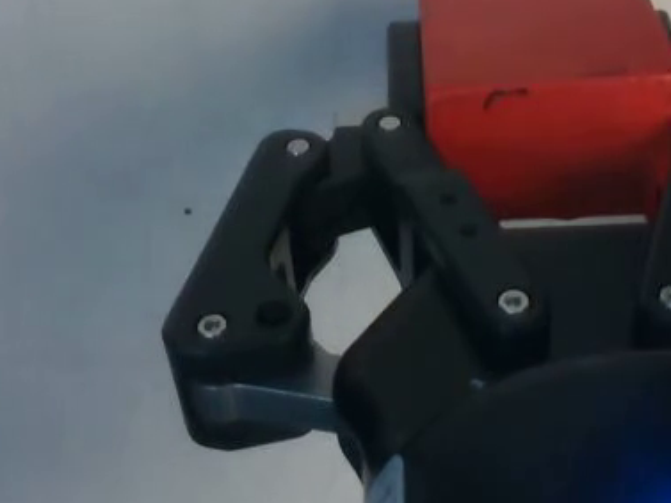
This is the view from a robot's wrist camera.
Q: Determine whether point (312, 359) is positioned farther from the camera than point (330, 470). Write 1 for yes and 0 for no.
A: 0
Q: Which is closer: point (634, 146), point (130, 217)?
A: point (634, 146)
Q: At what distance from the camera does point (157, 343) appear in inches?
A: approx. 14.3 in
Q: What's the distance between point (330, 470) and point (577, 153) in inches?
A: approx. 9.6 in
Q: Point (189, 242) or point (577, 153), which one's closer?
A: point (577, 153)
